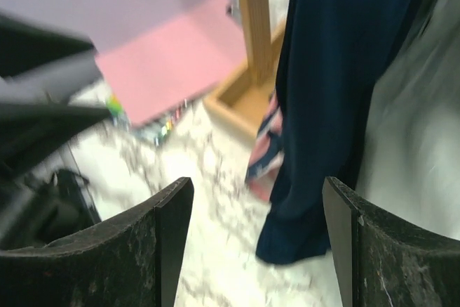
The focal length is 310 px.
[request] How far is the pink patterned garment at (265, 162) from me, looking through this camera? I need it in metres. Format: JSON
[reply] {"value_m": 0.42}
